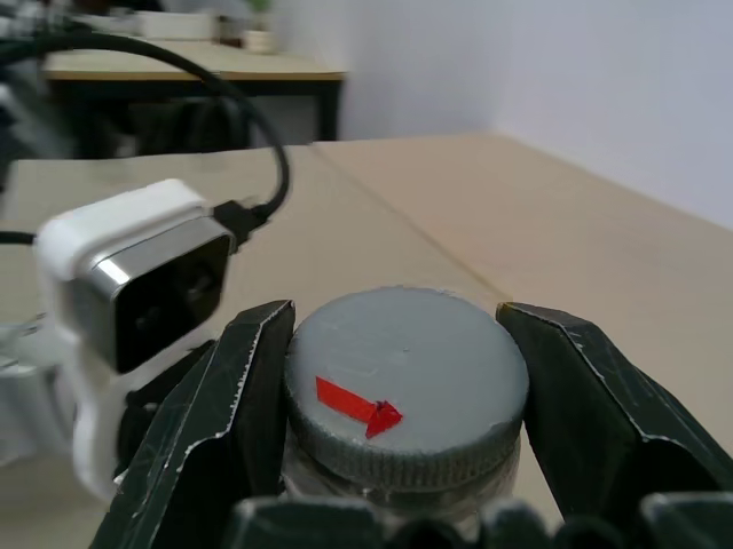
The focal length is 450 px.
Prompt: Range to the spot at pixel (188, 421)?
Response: About 61 millimeters from the camera.

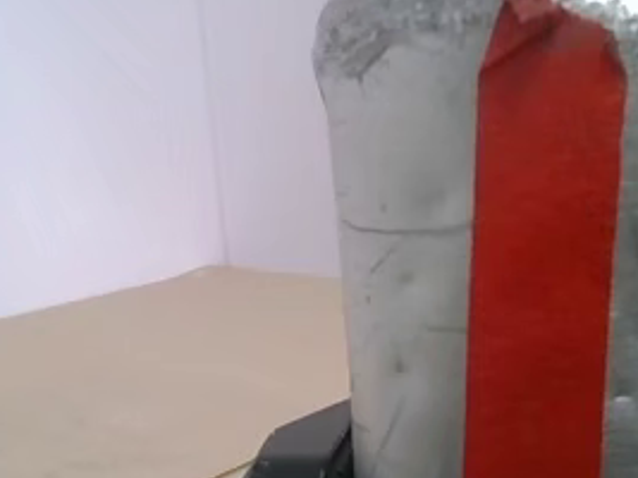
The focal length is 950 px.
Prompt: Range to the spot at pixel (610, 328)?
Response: About 60 millimeters from the camera.

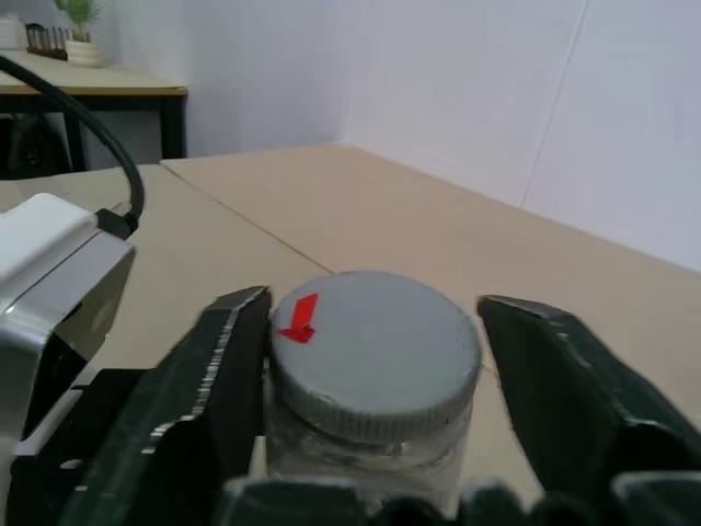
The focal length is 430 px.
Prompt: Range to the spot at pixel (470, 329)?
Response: About 90 millimeters from the camera.

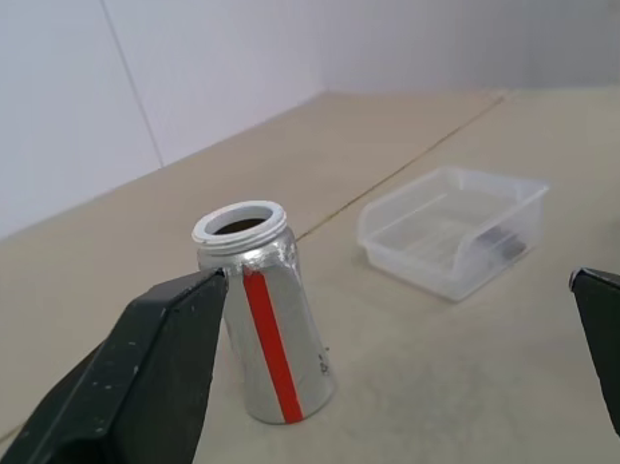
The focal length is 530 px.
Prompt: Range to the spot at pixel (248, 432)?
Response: About 288 millimeters from the camera.

